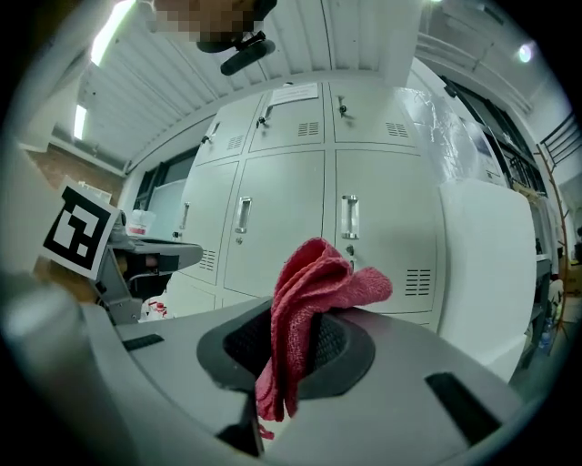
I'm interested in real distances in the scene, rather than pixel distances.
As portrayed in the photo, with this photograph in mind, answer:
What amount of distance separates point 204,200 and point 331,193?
1.455ft

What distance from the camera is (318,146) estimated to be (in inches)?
14.73

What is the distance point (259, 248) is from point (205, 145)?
0.59 metres

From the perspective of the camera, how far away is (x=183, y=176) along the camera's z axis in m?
1.88

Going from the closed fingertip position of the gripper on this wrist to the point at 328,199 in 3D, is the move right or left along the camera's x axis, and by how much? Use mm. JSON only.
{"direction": "right", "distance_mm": 102}

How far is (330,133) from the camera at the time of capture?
14.69 inches

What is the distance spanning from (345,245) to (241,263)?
0.28 m

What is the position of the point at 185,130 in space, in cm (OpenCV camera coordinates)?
(-177.1, -166.0, 165.0)

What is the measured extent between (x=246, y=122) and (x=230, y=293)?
66.1 centimetres

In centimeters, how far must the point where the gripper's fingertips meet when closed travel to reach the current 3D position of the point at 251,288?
28.3

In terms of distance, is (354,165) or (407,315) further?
(354,165)

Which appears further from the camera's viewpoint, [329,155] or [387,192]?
[329,155]

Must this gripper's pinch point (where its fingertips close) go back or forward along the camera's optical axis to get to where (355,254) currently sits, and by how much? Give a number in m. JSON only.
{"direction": "forward", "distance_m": 0.191}

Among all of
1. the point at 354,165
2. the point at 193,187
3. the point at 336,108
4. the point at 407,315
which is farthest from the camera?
the point at 193,187

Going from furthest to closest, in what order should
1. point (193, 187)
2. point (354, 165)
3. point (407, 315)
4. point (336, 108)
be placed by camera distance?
point (193, 187), point (336, 108), point (354, 165), point (407, 315)

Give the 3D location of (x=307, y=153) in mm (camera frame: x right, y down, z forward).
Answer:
(49, -229, 379)

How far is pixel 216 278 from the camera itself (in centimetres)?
38.6

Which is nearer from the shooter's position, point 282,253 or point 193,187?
point 282,253

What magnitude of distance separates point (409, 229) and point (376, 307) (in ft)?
0.65

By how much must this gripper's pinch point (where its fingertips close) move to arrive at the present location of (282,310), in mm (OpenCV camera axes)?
(1, -3, -28)

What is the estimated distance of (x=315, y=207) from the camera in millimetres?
343

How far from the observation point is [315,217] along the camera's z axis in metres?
0.34

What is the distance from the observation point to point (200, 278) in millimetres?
402

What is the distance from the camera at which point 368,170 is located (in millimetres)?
323

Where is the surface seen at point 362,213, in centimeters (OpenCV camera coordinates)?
(17.2, -4.0, 31.0)

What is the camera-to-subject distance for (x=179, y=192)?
5.935 feet

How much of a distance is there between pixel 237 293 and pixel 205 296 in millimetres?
137
